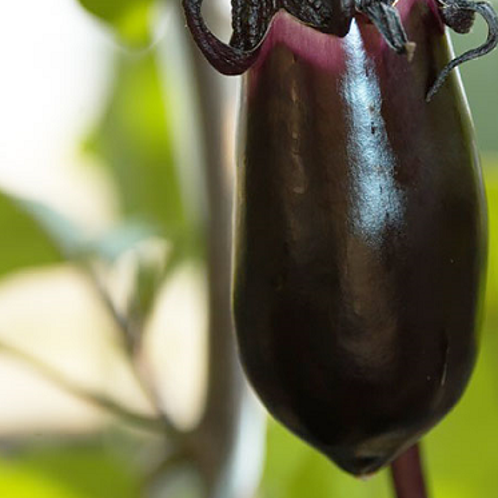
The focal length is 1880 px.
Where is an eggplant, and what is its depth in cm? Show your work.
Location: (358, 235)
Edge pixels: (358, 19), (362, 471)
Apparent span = √((362 − 358)² + (471 − 19)²) = 452 px
Real span ≈ 9.8 cm
Depth = focal length × real span / apparent span = 1880 × 9.8 / 452 = 40.8 cm
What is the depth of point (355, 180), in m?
0.400
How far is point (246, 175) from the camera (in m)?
0.415
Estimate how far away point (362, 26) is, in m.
0.404
